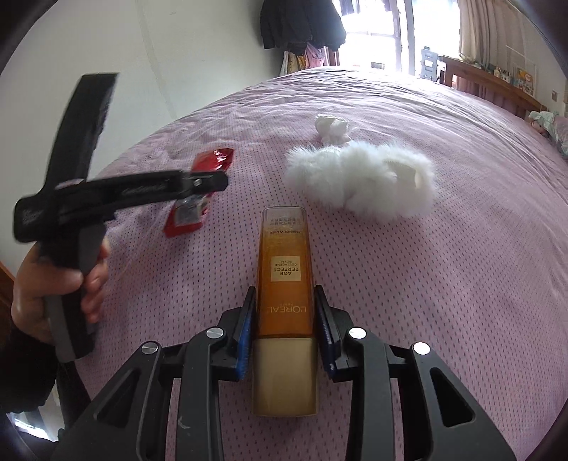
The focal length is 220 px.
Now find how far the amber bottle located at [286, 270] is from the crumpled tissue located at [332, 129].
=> 0.182 m.
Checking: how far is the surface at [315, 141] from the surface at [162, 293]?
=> 0.234 m.
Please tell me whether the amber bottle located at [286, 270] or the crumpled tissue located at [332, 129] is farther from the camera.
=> The crumpled tissue.
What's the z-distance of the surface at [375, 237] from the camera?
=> 0.149 m.
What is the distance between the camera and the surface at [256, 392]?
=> 0.074 m.
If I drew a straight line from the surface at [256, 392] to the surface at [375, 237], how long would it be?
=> 0.127 m.
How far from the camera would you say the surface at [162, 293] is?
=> 0.142 m.
